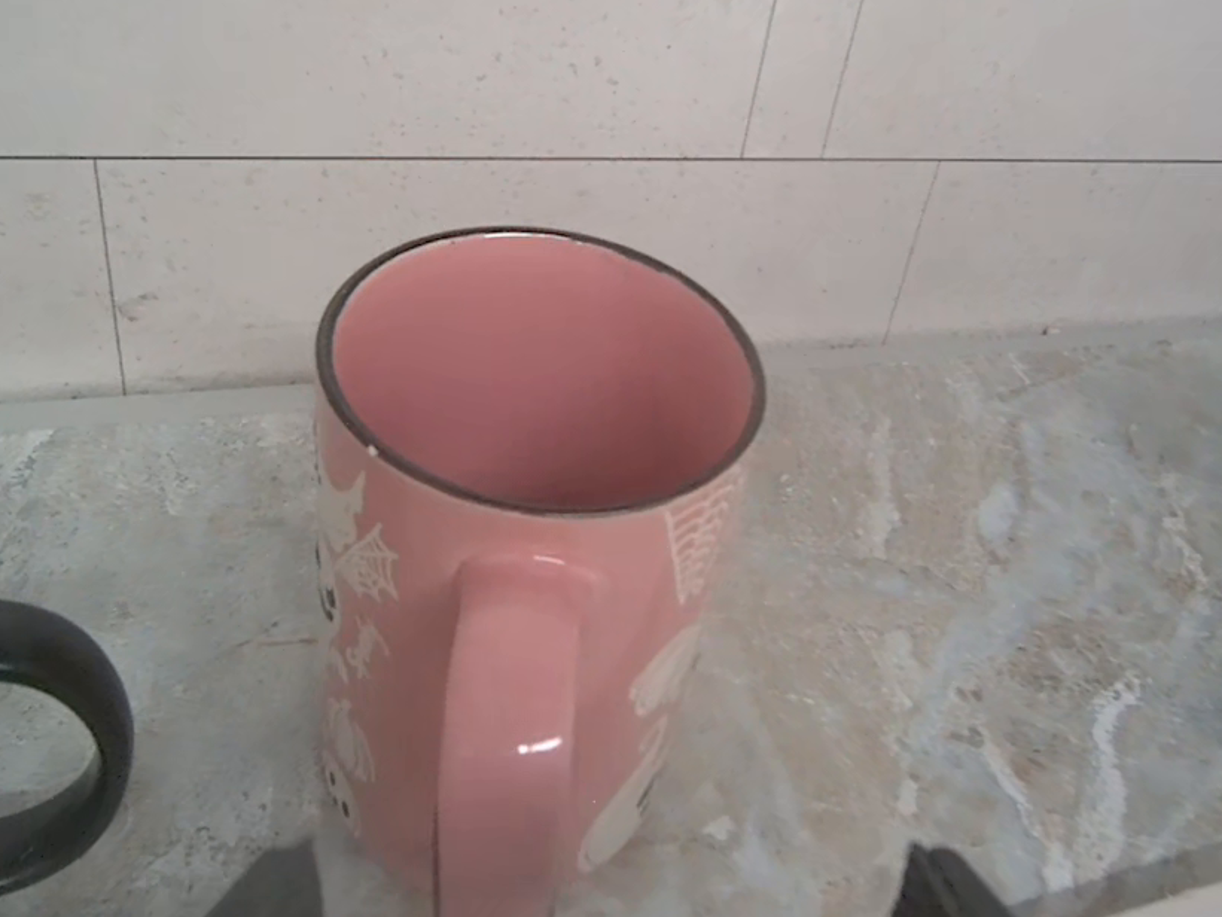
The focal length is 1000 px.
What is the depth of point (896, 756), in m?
0.267
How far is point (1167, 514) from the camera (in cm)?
36.7
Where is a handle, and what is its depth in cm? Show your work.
Position in the image: (518, 599)
Endpoints: (441, 754), (570, 764)
Apparent span = √((570 - 441)² + (764 - 754)²) = 129 px
Physical span ≈ 1.8 cm
Depth = focal length · physical span / apparent span = 1000 · 1.8 / 129 = 14.0 cm
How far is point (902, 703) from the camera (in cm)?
28.1
